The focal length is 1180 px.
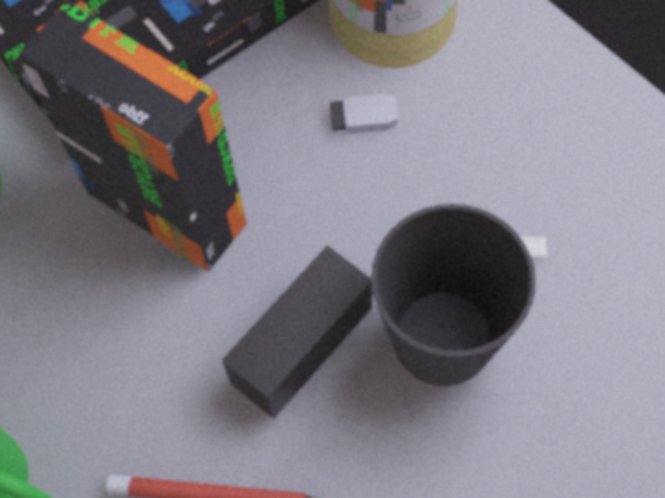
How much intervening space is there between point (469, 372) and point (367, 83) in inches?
9.06

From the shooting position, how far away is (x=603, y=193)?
77.1 cm

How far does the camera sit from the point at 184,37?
0.79 metres

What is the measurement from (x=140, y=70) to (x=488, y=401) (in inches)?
11.25

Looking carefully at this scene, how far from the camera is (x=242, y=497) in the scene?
0.69 meters

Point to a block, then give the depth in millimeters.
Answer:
[299, 332], 687 millimeters

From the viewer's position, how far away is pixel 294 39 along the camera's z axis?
0.83 m

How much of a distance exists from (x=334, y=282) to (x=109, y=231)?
165 millimetres

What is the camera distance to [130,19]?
797mm

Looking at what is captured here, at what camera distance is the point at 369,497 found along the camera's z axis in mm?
695

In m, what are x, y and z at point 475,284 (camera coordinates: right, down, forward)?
(0.088, 0.022, 0.720)

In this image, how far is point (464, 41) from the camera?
82.1 cm

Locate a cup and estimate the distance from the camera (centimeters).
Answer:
[451,290], 73.8 centimeters

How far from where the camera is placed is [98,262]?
2.499 feet

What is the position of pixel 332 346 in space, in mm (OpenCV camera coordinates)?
(0, 60, 722)
